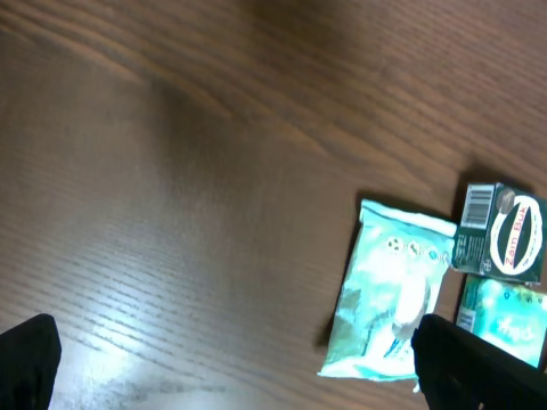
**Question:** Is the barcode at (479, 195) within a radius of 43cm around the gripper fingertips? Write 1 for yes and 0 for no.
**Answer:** 1

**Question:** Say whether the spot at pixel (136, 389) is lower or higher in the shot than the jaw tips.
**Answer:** lower

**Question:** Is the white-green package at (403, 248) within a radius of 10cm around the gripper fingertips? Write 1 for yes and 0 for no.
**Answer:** 0

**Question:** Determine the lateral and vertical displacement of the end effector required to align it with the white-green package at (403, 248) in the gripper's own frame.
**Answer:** right: 11.5cm and down: 6.2cm

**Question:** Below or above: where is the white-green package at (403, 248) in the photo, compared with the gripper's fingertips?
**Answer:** above

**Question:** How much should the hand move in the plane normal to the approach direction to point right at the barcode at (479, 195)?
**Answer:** right: 17.4cm and down: 3.5cm

